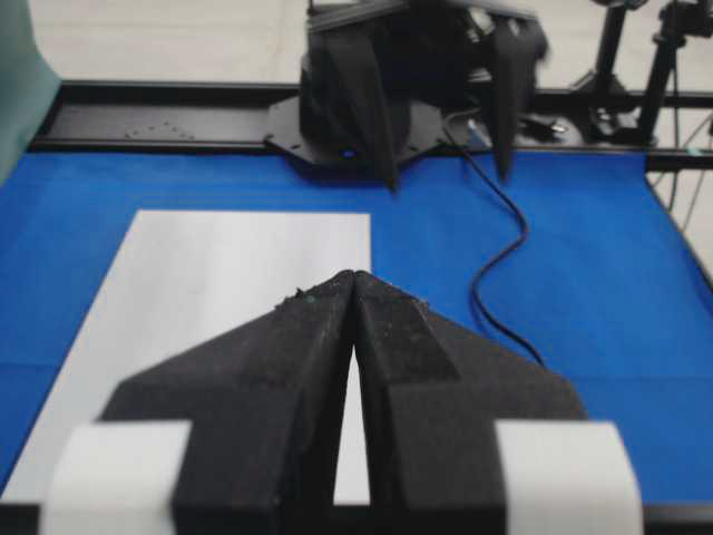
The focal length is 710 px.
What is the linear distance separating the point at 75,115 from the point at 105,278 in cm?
27.5

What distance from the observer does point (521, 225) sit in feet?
1.728

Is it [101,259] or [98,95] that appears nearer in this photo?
[101,259]

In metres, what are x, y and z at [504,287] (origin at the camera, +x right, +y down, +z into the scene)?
(0.106, 0.015, 0.468)

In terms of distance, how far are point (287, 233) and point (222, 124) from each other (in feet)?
0.657

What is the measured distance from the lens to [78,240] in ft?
1.634

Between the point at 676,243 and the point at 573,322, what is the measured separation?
0.142 m

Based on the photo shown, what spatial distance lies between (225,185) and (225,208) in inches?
1.42

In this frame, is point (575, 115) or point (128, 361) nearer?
point (128, 361)

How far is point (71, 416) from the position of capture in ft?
1.190

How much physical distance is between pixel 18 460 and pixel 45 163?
12.93 inches

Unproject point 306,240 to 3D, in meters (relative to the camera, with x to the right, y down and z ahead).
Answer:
(-0.025, -0.017, 0.500)

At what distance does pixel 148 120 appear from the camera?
0.660 meters

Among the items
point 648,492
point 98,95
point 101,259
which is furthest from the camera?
point 98,95

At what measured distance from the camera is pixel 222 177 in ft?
1.899

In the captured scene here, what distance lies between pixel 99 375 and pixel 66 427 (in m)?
0.039

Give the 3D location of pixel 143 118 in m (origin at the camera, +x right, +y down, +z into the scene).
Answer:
(-0.187, -0.136, 0.665)

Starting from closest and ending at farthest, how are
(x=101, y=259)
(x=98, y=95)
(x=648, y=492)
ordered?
1. (x=648, y=492)
2. (x=101, y=259)
3. (x=98, y=95)

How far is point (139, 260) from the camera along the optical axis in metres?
0.477

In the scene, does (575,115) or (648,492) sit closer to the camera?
(648,492)

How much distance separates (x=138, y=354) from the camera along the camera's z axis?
1.314 ft

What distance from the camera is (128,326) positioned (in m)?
0.421

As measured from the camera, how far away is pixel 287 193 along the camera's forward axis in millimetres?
560
